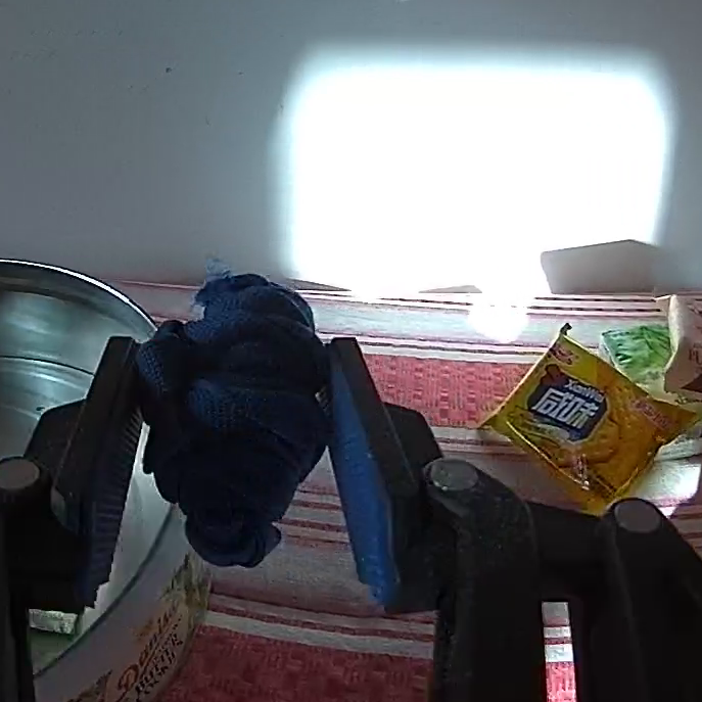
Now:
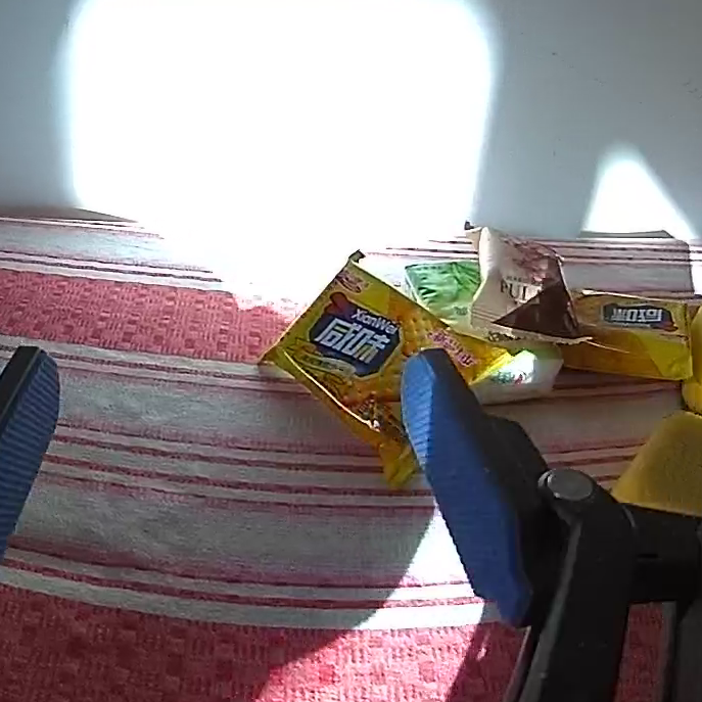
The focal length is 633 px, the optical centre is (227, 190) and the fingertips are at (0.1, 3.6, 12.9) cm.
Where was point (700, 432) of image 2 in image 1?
out of view
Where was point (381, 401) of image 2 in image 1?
[590, 462]
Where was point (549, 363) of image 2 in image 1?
out of view
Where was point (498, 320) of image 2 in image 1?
[686, 385]
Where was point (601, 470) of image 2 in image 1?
out of view
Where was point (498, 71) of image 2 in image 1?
[673, 133]
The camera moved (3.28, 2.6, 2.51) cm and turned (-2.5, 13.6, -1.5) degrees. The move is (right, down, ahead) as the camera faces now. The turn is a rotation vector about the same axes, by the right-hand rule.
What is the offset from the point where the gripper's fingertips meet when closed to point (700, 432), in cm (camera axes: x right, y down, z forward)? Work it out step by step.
In image 1: out of view, so can't triangulate
Depth: about 16.3 cm
Right of the camera: about 16.6 cm
Down from the camera: about 8.5 cm
Offset = (right, down, depth) - fingertips = (16.6, 8.5, 16.3) - (0.1, 3.6, 12.9) = (16.5, 4.9, 3.4) cm
Would closing now pinch that exact spot? no
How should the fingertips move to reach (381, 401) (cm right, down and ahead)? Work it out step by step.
In image 1: (590, 462)
Lens distortion: too large to triangulate
Depth: about 20.0 cm
Right of the camera: about 5.2 cm
Down from the camera: about 7.1 cm
Offset = (right, down, depth) - fingertips = (5.2, 7.1, 20.0) - (0.1, 3.6, 12.9) = (5.1, 3.5, 7.1) cm
Would closing now pinch that exact spot? no
